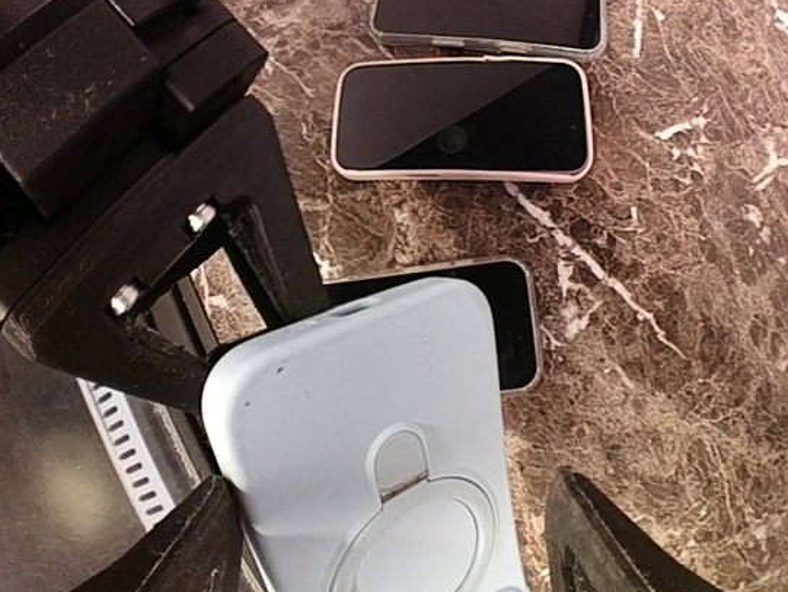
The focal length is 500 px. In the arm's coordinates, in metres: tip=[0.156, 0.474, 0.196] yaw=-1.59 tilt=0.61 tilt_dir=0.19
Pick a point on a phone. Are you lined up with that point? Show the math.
Phone: pixel (446, 0)
Going straight down, the gripper lands at: (403, 484)
Gap right in the picture ≈ 0.010 m
Gap up in the picture ≈ 0.238 m
Picture right, in the arm's axes = (cos(yaw), sin(yaw)) = (cos(-1.59), sin(-1.59)) = (-0.019, -1.000)
Picture up, in the arm's axes = (-sin(yaw), cos(yaw)) = (1.000, -0.019)
Move = gap right × picture right + gap up × picture up = 0.010 × (-0.019, -1.000) + 0.238 × (1.000, -0.019) = (0.238, -0.015) m
Goal = tip + move = (0.156, 0.474) + (0.238, -0.015) = (0.394, 0.459) m
Length of the move = √(0.238² + (-0.015)²) = 0.238 m
Lined up (within 0.02 m)? 0.238 ≥ 0.02, so no
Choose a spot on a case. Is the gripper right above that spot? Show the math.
Case: pixel (372, 486)
Going straight down, the gripper lands at: (403, 484)
Gap right in the picture ≈ -0.006 m
Gap up in the picture ≈ 0.000 m
Picture right, in the arm's axes = (cos(yaw), sin(yaw)) = (cos(-1.59), sin(-1.59)) = (-0.019, -1.000)
Picture up, in the arm's axes = (-sin(yaw), cos(yaw)) = (1.000, -0.019)
Move = gap right × picture right + gap up × picture up = -0.006 × (-0.019, -1.000) + 0.000 × (1.000, -0.019) = (0.000, 0.006) m
Goal = tip + move = (0.156, 0.474) + (0.000, 0.006) = (0.156, 0.480) m
Length of the move = √(0.000² + 0.006²) = 0.006 m
Lined up (within 0.02 m)? 0.006 < 0.02, so yes
